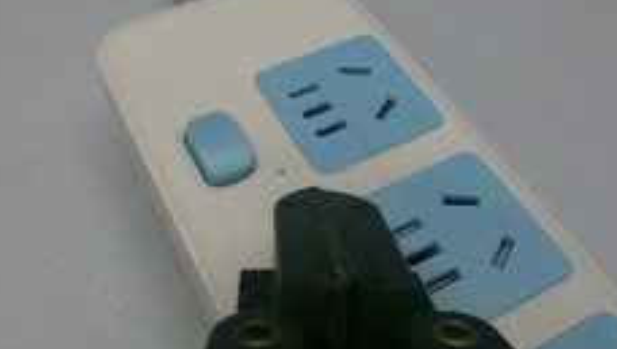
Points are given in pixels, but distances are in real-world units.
How far do you reckon the spot at (x=285, y=39) is from the spot at (x=41, y=277)?
0.084 metres

For the spot at (x=523, y=52) and the spot at (x=47, y=263), which is farther from the camera?
The spot at (x=523, y=52)

Could you figure out which of the spot at (x=41, y=277) and the spot at (x=477, y=9) is farther away?
The spot at (x=477, y=9)

